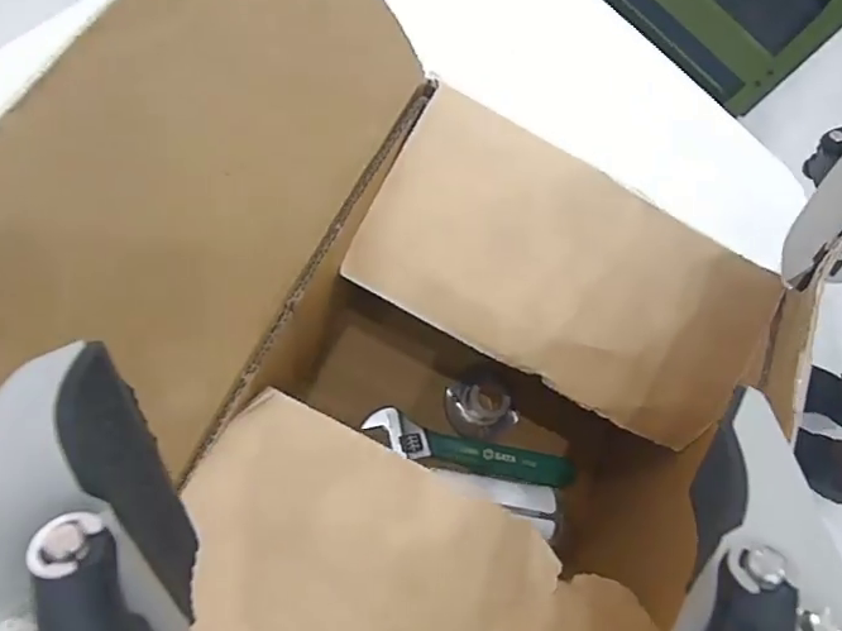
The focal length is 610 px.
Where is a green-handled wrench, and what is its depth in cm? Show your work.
Location: (503, 462)
Edge pixels: (364, 421), (570, 483)
Apparent span = √((570 - 364)² + (483 - 421)²) = 215 px
Physical span ≈ 15.0 cm
Distance = focal length · physical span / apparent span = 610 · 15.0 / 215 = 42.6 cm
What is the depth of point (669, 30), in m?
1.121
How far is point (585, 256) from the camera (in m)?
0.332
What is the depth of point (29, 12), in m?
1.174
